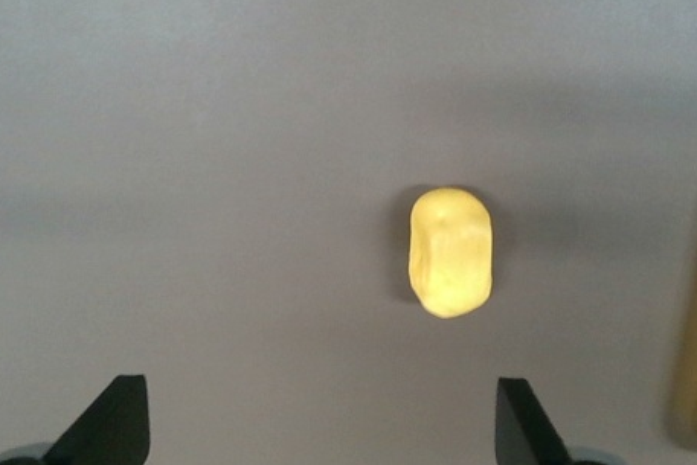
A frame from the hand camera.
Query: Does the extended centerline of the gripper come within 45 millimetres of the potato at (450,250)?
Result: no
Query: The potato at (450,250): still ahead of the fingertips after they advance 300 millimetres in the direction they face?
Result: no
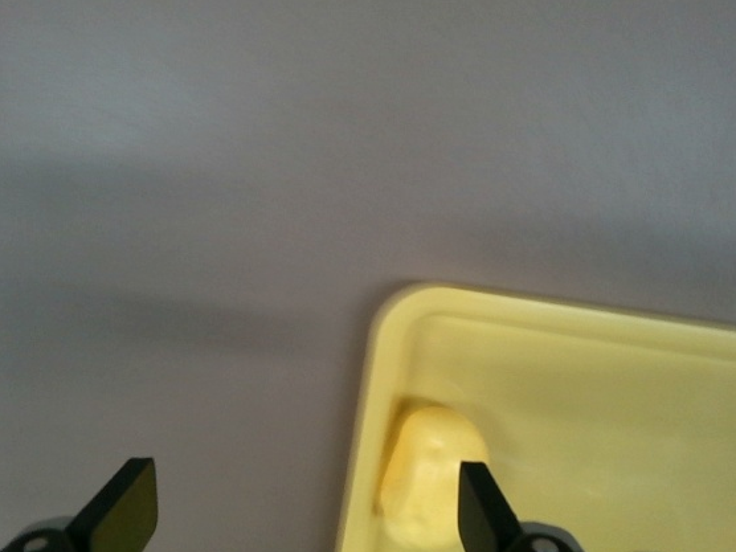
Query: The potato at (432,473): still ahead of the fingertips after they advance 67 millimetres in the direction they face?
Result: yes
